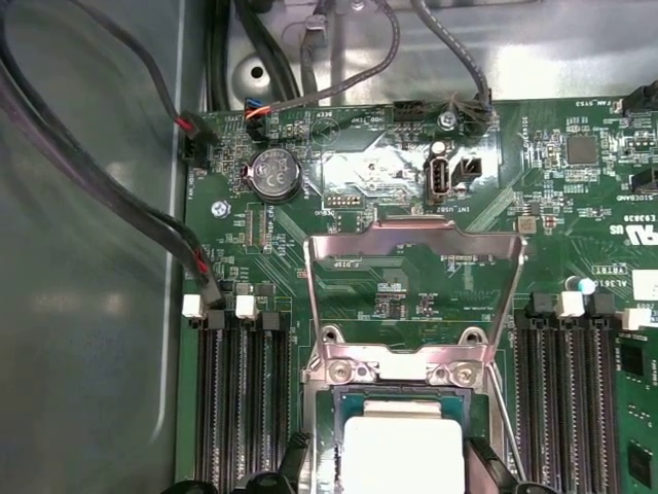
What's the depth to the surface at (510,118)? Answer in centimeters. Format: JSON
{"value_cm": 16.4}
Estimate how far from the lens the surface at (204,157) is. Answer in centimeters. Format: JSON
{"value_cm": 16.4}
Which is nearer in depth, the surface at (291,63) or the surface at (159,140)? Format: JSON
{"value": "surface at (159,140)"}
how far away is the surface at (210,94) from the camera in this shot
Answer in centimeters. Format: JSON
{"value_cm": 18.3}
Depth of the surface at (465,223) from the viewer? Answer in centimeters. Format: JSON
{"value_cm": 16.2}
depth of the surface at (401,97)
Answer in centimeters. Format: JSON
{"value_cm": 17.6}
